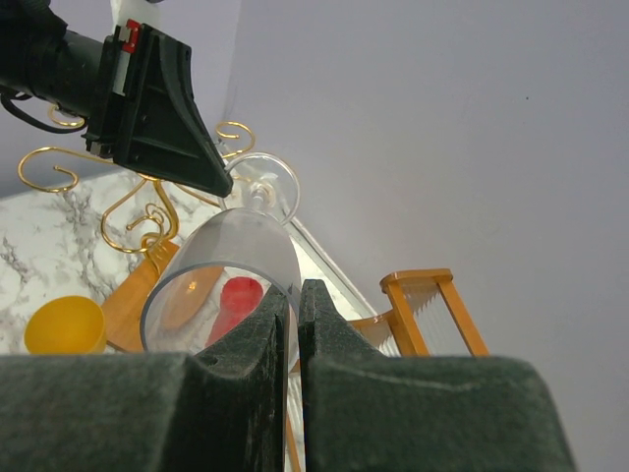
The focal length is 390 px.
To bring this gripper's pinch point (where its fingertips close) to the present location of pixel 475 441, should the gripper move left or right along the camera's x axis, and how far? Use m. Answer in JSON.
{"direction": "right", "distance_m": 0.019}

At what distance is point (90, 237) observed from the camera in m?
0.710

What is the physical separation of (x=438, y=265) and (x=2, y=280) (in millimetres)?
720

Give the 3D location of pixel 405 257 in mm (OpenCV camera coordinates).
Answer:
(166, 36, 724)

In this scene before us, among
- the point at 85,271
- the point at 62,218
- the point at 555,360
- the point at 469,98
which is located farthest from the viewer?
the point at 62,218

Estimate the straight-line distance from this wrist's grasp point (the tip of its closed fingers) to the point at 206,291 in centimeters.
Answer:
4.7

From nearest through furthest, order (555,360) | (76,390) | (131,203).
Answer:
(76,390) < (555,360) < (131,203)

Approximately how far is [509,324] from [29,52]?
0.673m

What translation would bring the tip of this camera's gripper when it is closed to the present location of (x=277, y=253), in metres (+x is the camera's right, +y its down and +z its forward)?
(-0.009, -0.012, 0.011)

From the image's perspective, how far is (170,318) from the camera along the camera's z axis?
150mm

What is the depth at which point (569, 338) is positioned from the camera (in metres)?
0.557

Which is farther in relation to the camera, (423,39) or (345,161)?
(345,161)

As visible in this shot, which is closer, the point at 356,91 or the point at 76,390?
the point at 76,390

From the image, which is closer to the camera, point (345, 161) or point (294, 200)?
point (294, 200)

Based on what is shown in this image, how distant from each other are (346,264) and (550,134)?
47.1 cm

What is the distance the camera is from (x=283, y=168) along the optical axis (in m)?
0.315

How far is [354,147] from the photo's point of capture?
718mm

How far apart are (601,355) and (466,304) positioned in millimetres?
198

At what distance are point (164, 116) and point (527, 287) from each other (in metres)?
0.543

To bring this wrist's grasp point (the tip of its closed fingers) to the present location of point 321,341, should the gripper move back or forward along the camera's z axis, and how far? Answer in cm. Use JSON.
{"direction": "back", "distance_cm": 6.3}

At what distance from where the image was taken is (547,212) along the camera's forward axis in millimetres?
518

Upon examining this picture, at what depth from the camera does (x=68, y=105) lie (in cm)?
27.4

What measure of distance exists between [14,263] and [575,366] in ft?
2.953

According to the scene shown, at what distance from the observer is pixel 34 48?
25.8 cm

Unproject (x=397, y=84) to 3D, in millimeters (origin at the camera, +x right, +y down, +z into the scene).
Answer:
(128, -243, 609)

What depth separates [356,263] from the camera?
82.7 centimetres

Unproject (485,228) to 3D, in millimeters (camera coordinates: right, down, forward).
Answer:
(258, -14, 590)
